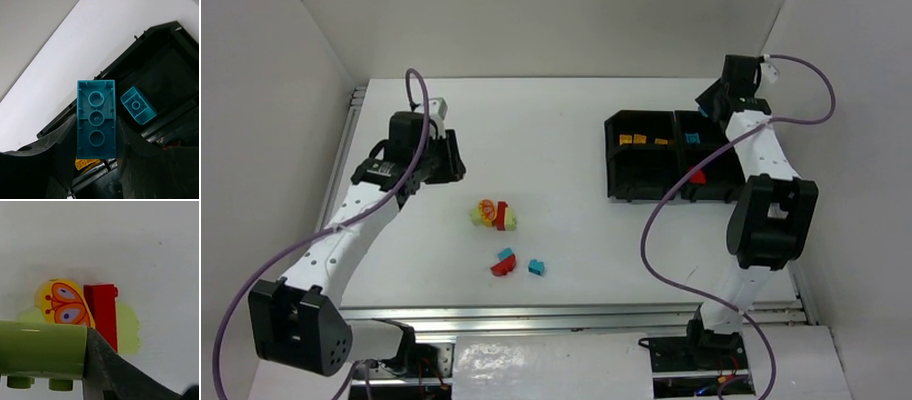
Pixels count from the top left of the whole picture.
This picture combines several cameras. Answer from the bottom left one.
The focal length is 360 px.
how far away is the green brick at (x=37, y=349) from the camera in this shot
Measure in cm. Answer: Its depth is about 13.0 cm.
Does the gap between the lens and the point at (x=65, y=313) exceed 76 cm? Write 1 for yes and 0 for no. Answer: 0
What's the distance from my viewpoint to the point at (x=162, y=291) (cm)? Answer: The depth is 36.7 cm.
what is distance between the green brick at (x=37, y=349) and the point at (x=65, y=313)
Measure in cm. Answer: 17.4 cm or so.
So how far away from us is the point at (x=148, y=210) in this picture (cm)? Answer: The depth is 35.6 cm.
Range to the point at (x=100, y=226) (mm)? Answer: Looks like 342 mm.
